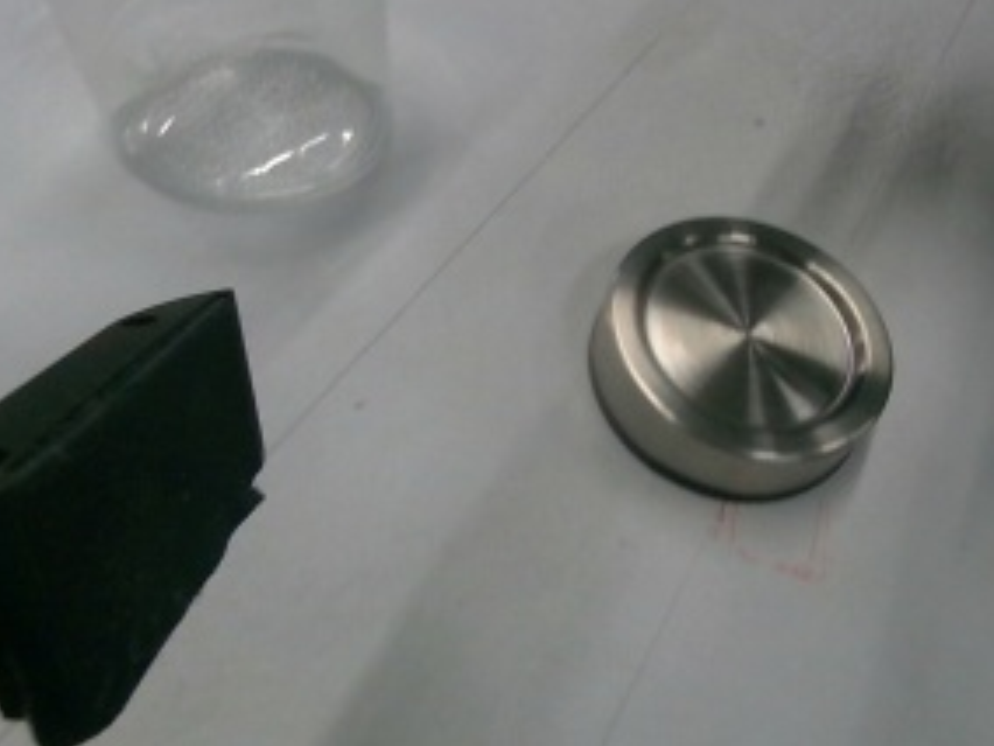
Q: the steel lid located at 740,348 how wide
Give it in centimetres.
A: The width across the steel lid located at 740,348 works out to 6.7 centimetres.
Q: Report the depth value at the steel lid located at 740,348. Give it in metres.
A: From the viewpoint of this photo, the steel lid located at 740,348 is 0.180 metres away.
